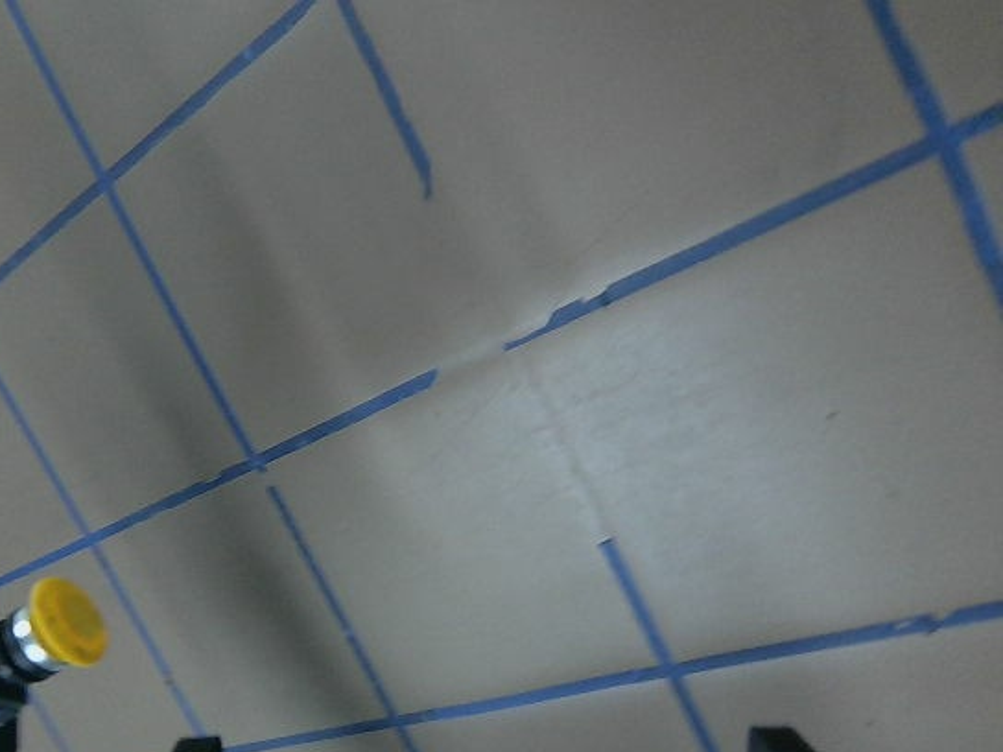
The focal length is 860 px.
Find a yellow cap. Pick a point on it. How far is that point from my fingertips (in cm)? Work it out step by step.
Where the fingertips would meet: pixel (479, 751), depth ~ 16.0 cm
Yellow cap: pixel (63, 612), depth ~ 41.4 cm
Ahead = object depth - fingertip depth = 41.4 - 16.0 = 25.4 cm
Right of the fingertips ~ -18.2 cm
Down from the fingertips ~ 2.5 cm
Distance = sqrt(ahead**2 + right**2 + down**2) = sqrt(25.4**2 + (-18.2)**2 + 2.5**2) = 31.3 cm
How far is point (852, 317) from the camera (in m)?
0.44
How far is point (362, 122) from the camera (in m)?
0.53
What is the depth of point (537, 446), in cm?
55.0
